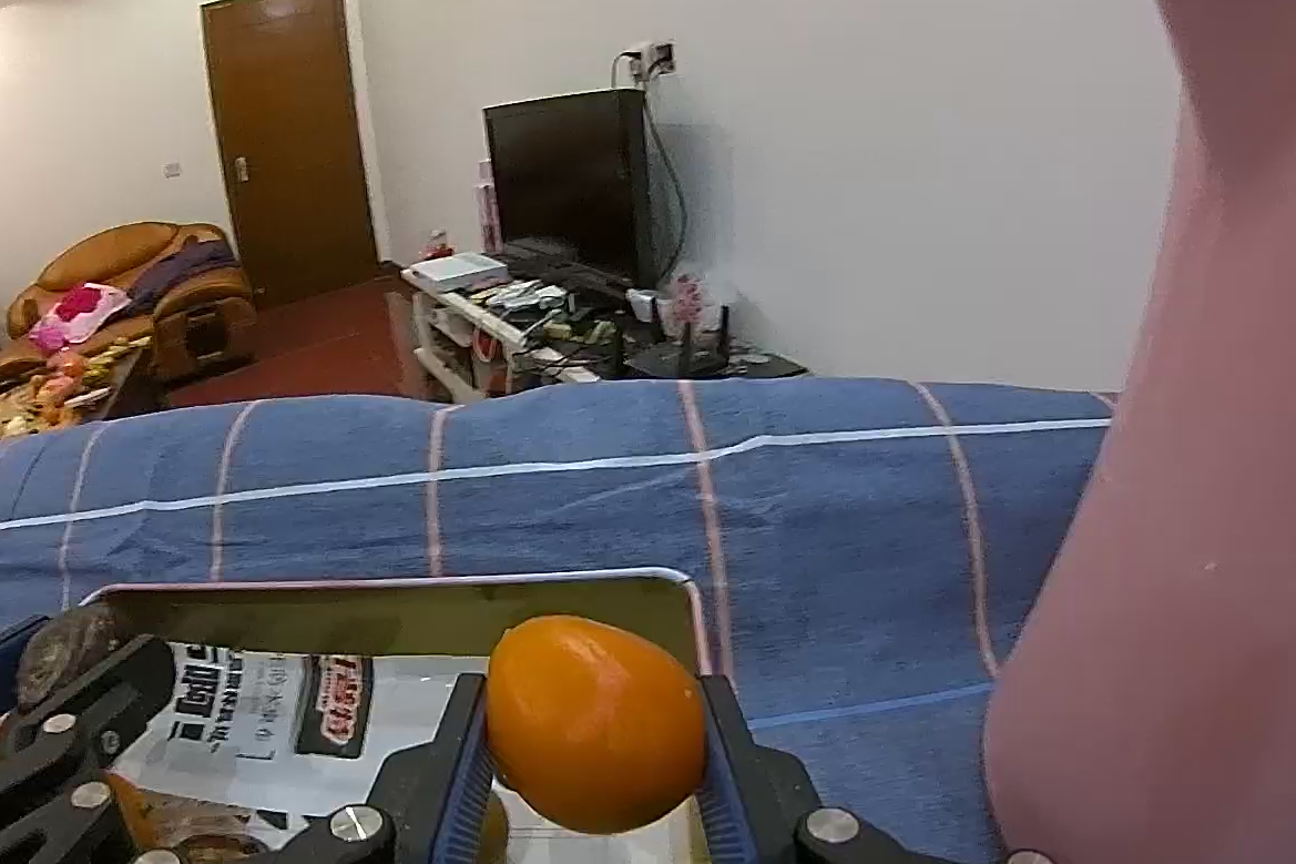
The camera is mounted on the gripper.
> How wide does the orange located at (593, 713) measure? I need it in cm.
3.4 cm.
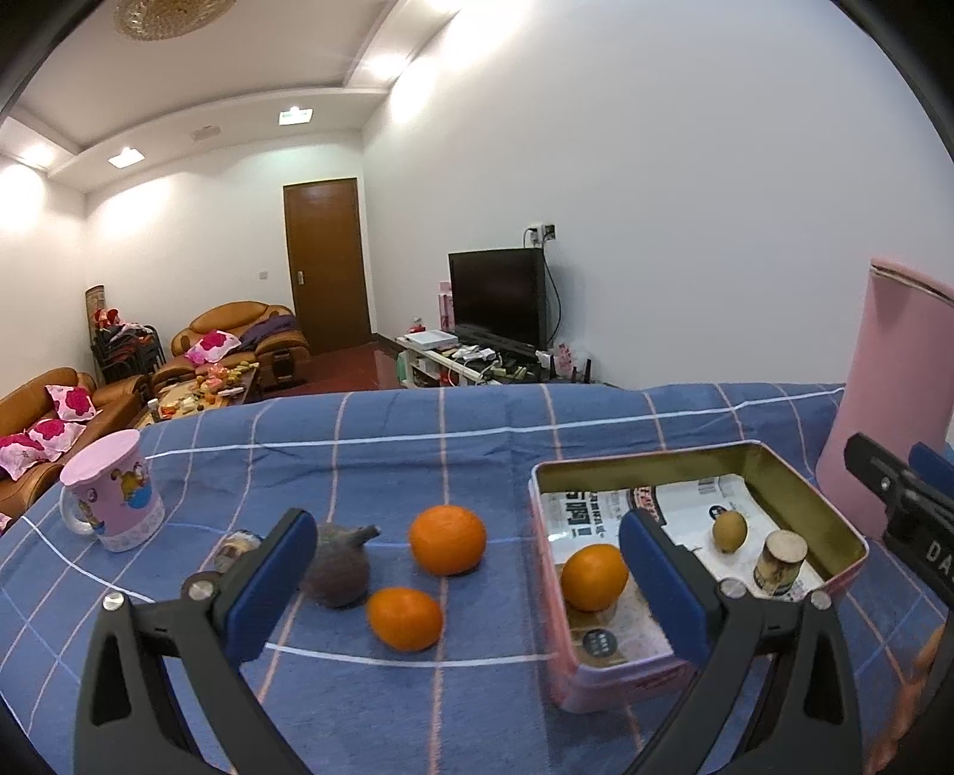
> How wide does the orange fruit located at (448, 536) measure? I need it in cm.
4.6 cm.
